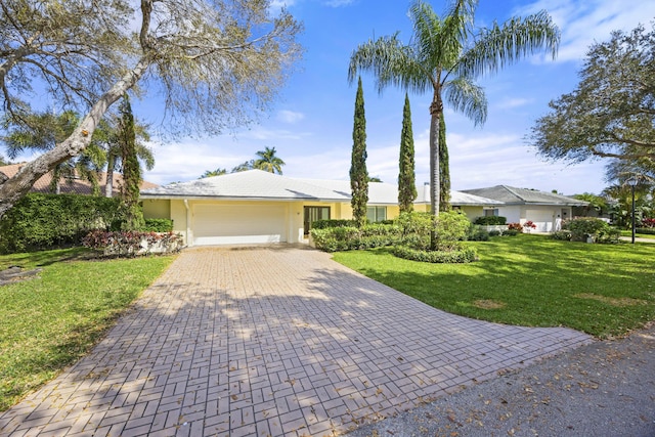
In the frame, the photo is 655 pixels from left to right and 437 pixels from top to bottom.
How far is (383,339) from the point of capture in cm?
423

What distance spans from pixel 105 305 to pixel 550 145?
1714cm

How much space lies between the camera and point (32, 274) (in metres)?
8.05

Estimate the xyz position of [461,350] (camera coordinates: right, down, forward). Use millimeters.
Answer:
(1956, 1934, 3908)

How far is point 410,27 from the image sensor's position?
35.8ft

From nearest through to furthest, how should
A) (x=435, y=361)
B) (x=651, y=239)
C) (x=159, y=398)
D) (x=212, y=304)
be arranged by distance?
(x=159, y=398)
(x=435, y=361)
(x=212, y=304)
(x=651, y=239)

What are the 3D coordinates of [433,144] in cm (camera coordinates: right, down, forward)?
(443, -308, 1115)

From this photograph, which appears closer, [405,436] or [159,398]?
[405,436]

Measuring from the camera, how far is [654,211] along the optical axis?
28.0 meters

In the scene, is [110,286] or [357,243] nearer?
[110,286]

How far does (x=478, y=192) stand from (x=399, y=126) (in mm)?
21113

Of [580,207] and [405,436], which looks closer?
[405,436]

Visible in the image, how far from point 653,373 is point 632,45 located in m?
11.6

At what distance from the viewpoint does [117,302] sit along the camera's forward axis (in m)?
5.80

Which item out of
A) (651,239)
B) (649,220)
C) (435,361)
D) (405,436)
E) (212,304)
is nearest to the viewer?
(405,436)

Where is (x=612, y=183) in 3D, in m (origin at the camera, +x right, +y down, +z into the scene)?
(26.64, -3.25, 24.94)

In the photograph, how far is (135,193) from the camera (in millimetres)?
11977

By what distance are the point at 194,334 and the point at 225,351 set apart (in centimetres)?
90

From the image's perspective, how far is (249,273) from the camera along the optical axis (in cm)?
867

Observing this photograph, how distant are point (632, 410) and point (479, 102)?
40.2 feet

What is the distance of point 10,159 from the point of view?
1752 cm

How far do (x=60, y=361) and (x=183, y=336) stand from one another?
1.44 metres

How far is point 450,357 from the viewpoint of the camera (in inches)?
146
